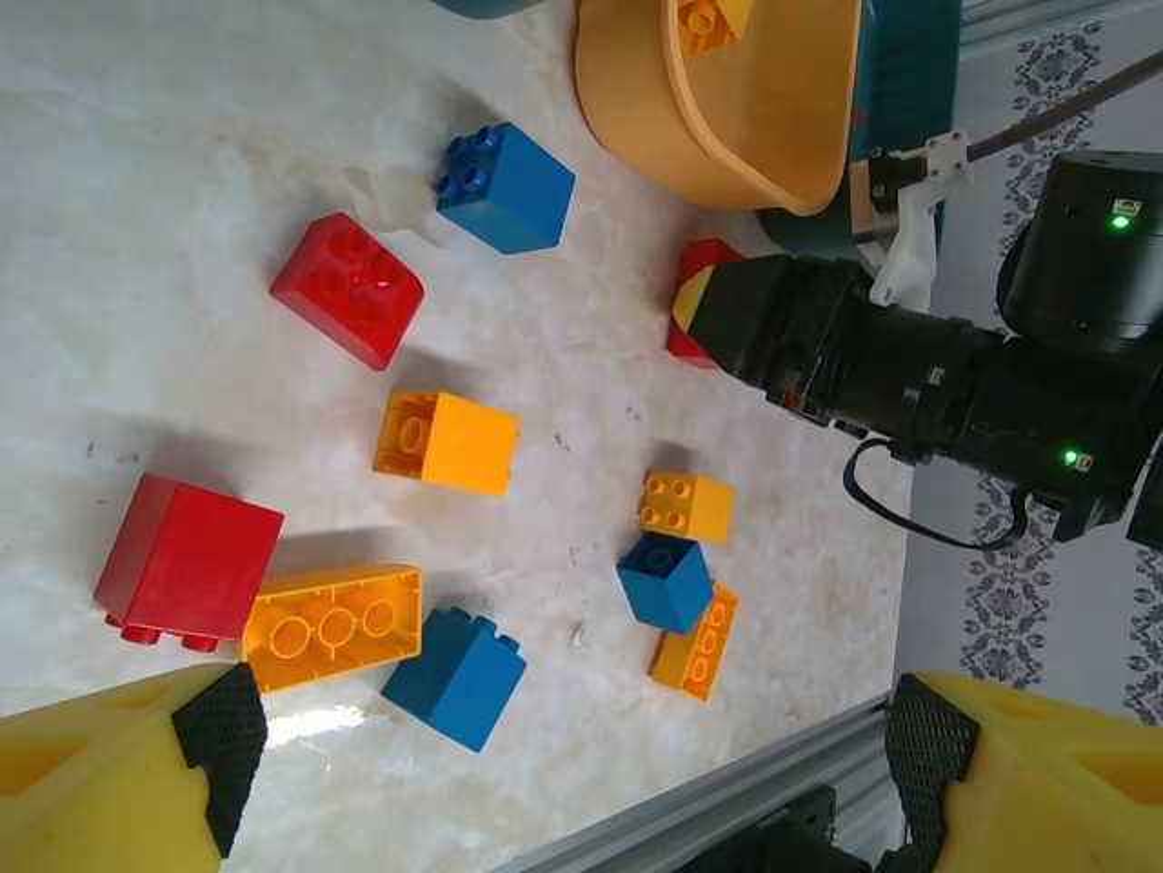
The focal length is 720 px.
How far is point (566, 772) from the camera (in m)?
0.352
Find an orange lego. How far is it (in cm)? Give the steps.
Position in the image: (329, 622)
Edge pixels: (243, 640), (420, 605)
Span in the image = sqrt((420 - 243)^2 + (640 - 605)^2) = 180 px
Real span: about 6.0 cm
Depth = focal length * real span / span in the image = 720 * 6.0 / 180 = 24.0 cm
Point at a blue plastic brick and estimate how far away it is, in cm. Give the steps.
Position in the image: (462, 681)
Edge pixels: (428, 725), (493, 622)
Span in the image = sqrt((493 - 428)^2 + (725 - 622)^2) = 122 px
Real span: about 4.3 cm
Depth = focal length * real span / span in the image = 720 * 4.3 / 122 = 25.4 cm
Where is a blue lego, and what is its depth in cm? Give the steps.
Position in the image: (664, 573)
Edge pixels: (619, 570), (710, 593)
Span in the image = sqrt((710 - 619)^2 + (593 - 570)^2) = 94 px
Real span: about 5.0 cm
Depth = focal length * real span / span in the image = 720 * 5.0 / 94 = 38.3 cm
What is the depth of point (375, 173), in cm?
25.7
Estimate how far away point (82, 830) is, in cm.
6.2
